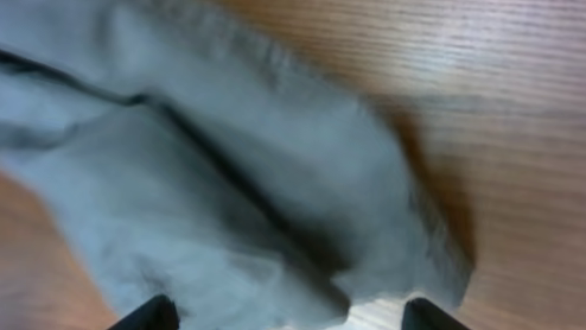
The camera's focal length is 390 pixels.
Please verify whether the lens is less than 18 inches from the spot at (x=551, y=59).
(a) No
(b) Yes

b

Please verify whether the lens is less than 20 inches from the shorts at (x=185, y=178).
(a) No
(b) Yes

b

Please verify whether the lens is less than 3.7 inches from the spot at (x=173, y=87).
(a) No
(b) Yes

a

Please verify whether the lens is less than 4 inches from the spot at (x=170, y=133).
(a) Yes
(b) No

b

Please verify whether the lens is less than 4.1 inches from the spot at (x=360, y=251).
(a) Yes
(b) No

b

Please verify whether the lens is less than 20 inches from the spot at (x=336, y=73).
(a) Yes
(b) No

a

